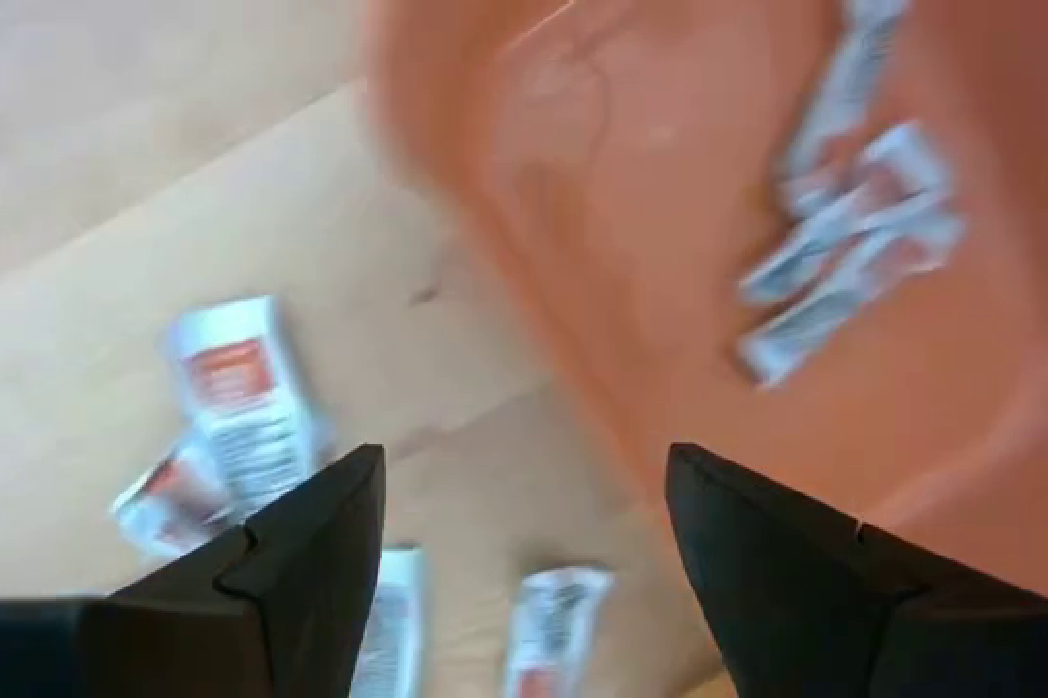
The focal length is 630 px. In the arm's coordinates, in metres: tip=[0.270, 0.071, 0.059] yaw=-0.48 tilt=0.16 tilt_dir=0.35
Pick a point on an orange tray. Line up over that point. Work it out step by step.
Orange tray: at (618, 253)
Spot straight below the gripper: (475, 368)
Gap right in the image ≈ 0.039 m
Gap up in the image ≈ 0.031 m
Image right, in the arm's axes = (cos(yaw), sin(yaw)) = (cos(-0.48), sin(-0.48)) = (0.887, -0.462)
Image up, in the arm's axes = (-sin(yaw), cos(yaw)) = (0.462, 0.887)
Move = gap right · image right + gap up · image up = 0.039 · (0.887, -0.462) + 0.031 · (0.462, 0.887) = (0.049, 0.009) m
Target = tip + move = (0.270, 0.071) + (0.049, 0.009) = (0.319, 0.080) m
Length of the move = √(0.049² + 0.009²) = 0.050 m
Lined up to begin with (within 0.02 m)? 0.050 ≥ 0.02, so no
